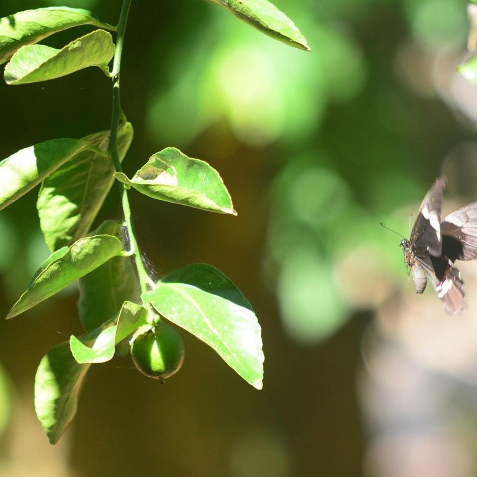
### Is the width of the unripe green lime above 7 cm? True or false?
False.

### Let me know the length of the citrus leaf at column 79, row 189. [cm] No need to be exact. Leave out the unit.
9

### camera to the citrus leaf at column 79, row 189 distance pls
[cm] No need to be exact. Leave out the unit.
57

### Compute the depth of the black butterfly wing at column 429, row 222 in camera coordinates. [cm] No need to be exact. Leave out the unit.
53

